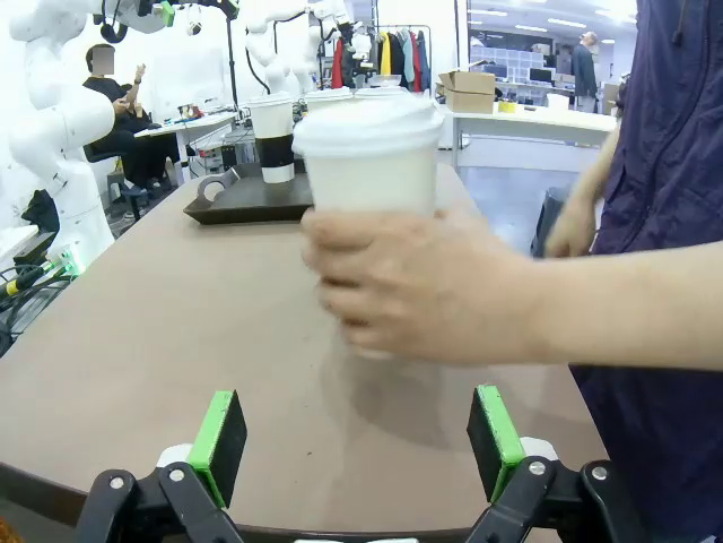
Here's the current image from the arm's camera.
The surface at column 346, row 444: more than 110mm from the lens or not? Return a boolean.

True

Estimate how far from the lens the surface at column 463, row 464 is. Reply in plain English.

It's 242mm away.

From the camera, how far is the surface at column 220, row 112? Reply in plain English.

About 2357mm.

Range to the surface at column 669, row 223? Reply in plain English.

I'd say 269mm.

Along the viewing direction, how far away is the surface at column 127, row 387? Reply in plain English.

Roughly 308mm from the viewpoint.

